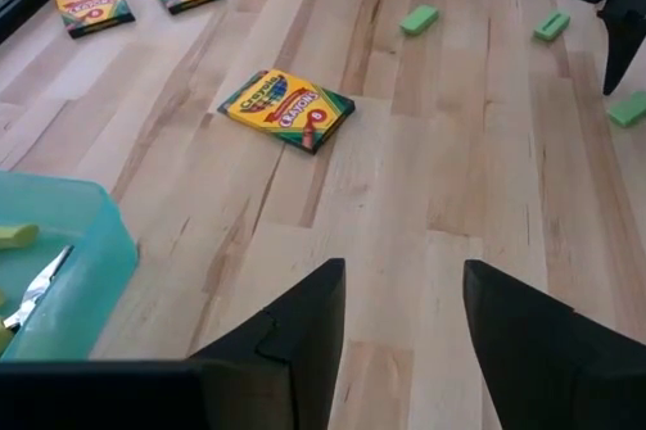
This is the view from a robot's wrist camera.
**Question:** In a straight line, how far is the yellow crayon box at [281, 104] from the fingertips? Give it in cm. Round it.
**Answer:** 31 centimeters

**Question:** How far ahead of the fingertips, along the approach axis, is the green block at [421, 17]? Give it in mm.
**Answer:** 417 millimeters

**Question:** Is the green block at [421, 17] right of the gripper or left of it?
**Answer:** right

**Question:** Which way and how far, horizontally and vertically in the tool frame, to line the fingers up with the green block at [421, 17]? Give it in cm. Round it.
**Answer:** right: 5 centimeters, then up: 9 centimeters

